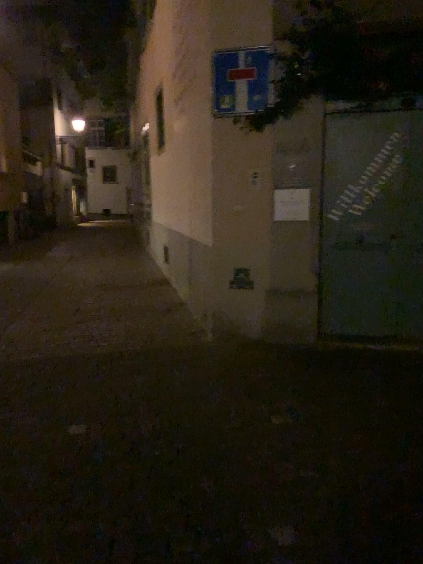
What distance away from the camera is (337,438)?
2703 mm

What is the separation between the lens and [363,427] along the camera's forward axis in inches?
111

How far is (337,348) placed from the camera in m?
4.13

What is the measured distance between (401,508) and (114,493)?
133 centimetres

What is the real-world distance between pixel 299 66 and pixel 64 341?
3.31 metres

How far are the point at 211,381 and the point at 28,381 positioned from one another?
1424 mm

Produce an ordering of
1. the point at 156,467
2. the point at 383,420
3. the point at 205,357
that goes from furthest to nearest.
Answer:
the point at 205,357 → the point at 383,420 → the point at 156,467

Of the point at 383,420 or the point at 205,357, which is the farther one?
the point at 205,357

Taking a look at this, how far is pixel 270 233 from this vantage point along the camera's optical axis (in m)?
4.30

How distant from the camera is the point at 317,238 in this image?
418 cm

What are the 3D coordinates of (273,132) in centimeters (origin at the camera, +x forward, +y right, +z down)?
(417, 55, -127)

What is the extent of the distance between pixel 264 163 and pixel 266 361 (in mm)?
1812

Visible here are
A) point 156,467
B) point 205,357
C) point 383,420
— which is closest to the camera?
point 156,467

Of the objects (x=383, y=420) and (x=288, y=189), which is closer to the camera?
(x=383, y=420)

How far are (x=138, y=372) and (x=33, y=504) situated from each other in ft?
5.35

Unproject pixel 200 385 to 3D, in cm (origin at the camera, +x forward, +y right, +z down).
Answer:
(350, -7, 82)

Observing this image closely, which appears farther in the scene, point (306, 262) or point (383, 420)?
point (306, 262)

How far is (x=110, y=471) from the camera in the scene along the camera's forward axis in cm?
245

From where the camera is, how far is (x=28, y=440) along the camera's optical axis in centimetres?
277

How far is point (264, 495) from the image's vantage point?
223 centimetres

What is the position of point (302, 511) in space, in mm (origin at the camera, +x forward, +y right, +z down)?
(2113, 410, 1057)

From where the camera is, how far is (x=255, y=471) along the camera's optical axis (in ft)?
7.94

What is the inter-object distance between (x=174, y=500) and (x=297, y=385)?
1473 millimetres
